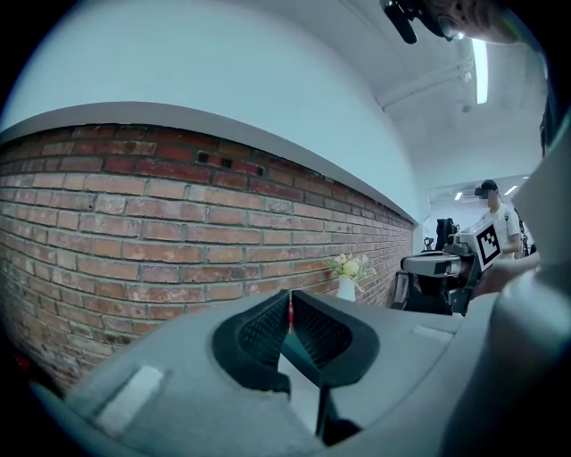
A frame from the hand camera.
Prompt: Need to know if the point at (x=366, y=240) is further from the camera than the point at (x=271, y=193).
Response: Yes.

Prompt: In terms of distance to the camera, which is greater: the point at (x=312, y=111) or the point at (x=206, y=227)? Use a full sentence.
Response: Comparing the point at (x=206, y=227) and the point at (x=312, y=111), the more distant object is the point at (x=312, y=111).

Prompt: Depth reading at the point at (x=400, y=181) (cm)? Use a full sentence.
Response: Looking through the camera, the point at (x=400, y=181) is about 108cm away.

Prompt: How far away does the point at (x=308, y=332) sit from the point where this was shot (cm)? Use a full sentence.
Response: From the viewpoint of this photo, the point at (x=308, y=332) is 8cm away.

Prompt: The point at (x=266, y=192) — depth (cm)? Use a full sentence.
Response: Looking through the camera, the point at (x=266, y=192) is about 47cm away.

